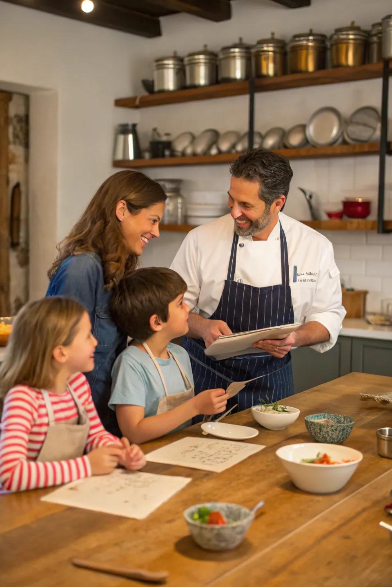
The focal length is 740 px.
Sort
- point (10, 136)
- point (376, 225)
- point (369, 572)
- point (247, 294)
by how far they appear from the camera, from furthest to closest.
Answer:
point (10, 136), point (376, 225), point (247, 294), point (369, 572)

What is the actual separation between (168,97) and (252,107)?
2.64 ft

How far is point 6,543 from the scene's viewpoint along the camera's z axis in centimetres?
140

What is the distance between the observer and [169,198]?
5.50 metres

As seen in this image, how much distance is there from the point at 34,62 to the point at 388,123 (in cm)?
249

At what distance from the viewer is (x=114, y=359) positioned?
2329mm

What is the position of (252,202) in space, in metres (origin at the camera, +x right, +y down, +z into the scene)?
(0.22, -0.35, 2.81)

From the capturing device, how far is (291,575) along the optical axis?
1.30 m

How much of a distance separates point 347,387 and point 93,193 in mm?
3301

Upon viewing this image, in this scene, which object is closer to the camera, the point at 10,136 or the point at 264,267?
the point at 264,267

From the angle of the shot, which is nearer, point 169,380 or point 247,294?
point 169,380

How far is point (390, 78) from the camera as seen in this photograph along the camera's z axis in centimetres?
469

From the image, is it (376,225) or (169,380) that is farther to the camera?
(376,225)

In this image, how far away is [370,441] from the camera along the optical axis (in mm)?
2177

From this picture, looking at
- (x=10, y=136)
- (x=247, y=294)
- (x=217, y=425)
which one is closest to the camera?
(x=217, y=425)

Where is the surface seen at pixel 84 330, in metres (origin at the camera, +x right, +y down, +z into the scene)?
(-0.28, 0.09, 1.87)

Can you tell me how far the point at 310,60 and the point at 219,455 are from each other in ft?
11.6

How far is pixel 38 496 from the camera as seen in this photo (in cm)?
165

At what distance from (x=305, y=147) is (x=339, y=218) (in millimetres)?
532

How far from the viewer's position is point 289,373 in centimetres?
299

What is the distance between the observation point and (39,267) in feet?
18.2

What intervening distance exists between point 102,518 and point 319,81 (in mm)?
3997

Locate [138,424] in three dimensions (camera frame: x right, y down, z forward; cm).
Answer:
(-16, 37, 209)
